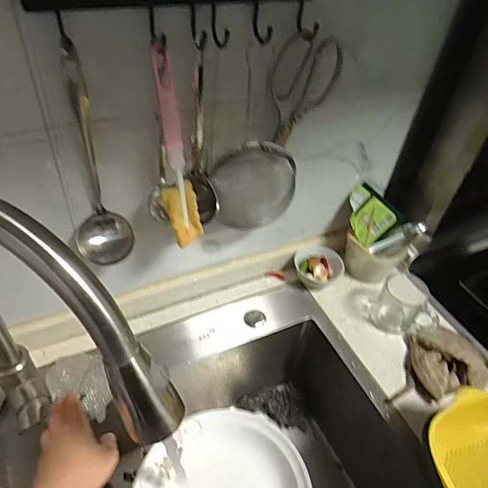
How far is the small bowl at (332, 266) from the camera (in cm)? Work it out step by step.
Opposite edges: (294, 265), (344, 265)
Real size ≈ 9.2 cm
Size in the image = 344 − 294 = 50 px
Focal length ≈ 420 px
Distance from the camera = focal length × real size / size in the image = 420 × 9.2 / 50 = 77.3 cm
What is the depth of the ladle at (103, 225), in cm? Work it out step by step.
Opposite edges: (60, 41), (126, 257)
Real size ≈ 24.9 cm
Size in the image = √((126 − 60)² + (257 − 41)²) = 226 px
Distance from the camera = focal length × real size / size in the image = 420 × 24.9 / 226 = 46.3 cm
